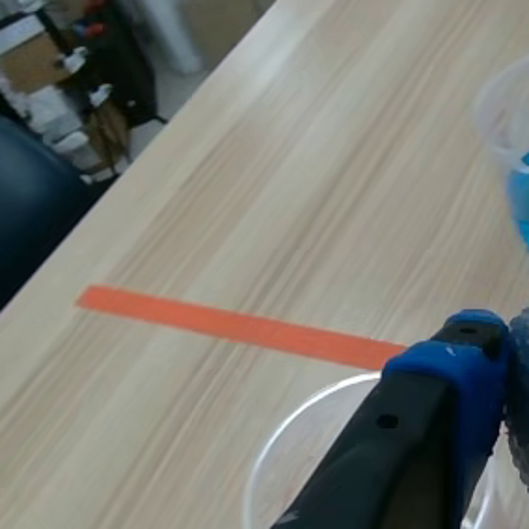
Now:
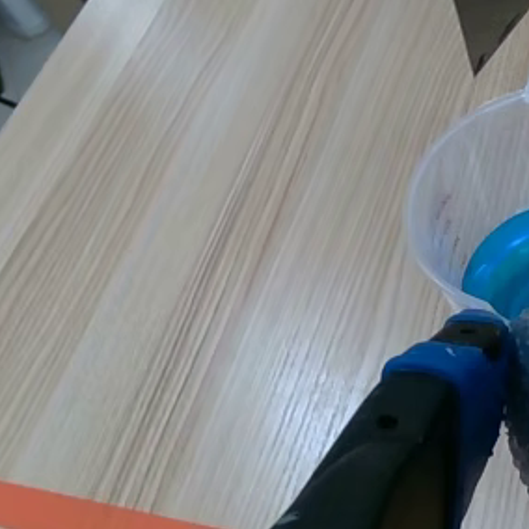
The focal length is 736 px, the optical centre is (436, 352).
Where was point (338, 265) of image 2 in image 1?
[426, 182]
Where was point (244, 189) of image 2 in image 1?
[366, 134]
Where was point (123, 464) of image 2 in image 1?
[261, 293]
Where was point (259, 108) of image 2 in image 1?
[383, 85]
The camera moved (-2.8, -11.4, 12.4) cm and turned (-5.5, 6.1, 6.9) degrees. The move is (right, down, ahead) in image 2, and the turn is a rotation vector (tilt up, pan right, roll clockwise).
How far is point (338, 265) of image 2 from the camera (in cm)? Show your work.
In image 1: (426, 182)
Lens distortion: small
Corrected for the turn = (426, 182) rotated by (5.5, -6.1, -6.9) degrees = (320, 111)
Parallax in y = 111 - 265 = -154 px
Pixels from centre = 111 - 352 = -241 px
Depth = (focal length * move down - pixels from centre * move ahead) / parallax = (736 * (-11.4) - (-241) * 12.4) / (-154) = (-8390.4 - (-2988.4)) / (-154) = -5402 / (-154) = 35.1 cm
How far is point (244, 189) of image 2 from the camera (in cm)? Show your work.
In image 1: (366, 134)
Lens distortion: small
Corrected for the turn = (366, 134) rotated by (5.5, -6.1, -6.9) degrees = (251, 65)
Parallax in y = 65 - 189 = -124 px
Pixels from centre = 65 - 352 = -287 px
Depth = (focal length * move down - pixels from centre * move ahead) / parallax = (736 * (-11.4) - (-287) * 12.4) / (-124) = (-8390.4 - (-3558.8)) / (-124) = -4831.6 / (-124) = 39.0 cm
